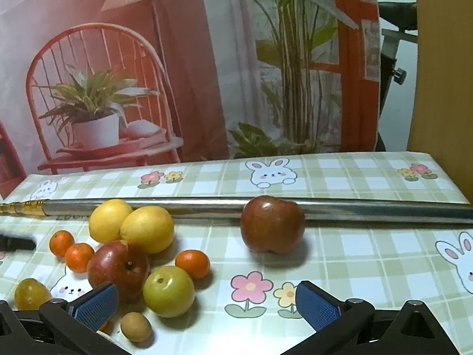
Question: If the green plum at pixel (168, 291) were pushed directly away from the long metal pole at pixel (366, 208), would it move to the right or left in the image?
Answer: Left.

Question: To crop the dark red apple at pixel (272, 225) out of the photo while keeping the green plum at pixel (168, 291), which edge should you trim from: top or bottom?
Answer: Top.

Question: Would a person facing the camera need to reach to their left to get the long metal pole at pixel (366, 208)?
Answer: Yes.

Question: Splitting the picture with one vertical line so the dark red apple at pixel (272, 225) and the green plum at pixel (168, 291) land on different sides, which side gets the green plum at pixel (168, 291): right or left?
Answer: Left.

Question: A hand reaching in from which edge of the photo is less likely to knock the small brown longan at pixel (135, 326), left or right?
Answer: Right.

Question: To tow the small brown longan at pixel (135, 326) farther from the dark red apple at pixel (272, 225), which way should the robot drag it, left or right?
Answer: Left.

